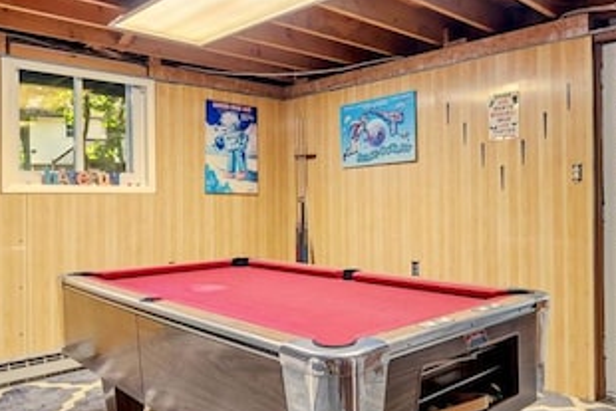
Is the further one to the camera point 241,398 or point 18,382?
point 18,382

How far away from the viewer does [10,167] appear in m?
3.89

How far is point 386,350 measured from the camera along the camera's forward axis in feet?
4.92

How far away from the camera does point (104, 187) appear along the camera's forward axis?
4.28 meters

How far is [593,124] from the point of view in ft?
10.5

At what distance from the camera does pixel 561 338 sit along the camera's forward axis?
3.39m

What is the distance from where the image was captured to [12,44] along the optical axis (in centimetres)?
387

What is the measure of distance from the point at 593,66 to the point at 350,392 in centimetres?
275

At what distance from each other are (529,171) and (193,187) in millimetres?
2703

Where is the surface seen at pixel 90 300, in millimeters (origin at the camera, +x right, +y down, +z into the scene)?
(-979, 433, 2615)

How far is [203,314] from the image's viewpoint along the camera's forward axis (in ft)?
6.25

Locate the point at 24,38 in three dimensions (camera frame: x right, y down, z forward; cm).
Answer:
(-191, -114, 391)

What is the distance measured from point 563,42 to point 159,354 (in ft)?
9.51

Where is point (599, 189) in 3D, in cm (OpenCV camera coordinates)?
(176, -10, 325)

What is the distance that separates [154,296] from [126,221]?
222 cm

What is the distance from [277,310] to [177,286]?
0.82 metres

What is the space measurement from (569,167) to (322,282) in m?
1.70

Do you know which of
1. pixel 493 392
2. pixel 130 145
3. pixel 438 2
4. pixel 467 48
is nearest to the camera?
pixel 493 392

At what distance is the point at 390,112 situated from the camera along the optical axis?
4.37m

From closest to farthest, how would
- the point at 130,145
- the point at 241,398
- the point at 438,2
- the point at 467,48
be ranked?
the point at 241,398 < the point at 438,2 < the point at 467,48 < the point at 130,145

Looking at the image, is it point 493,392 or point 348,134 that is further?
point 348,134

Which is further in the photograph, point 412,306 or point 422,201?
point 422,201

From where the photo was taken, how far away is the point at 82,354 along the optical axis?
8.88ft
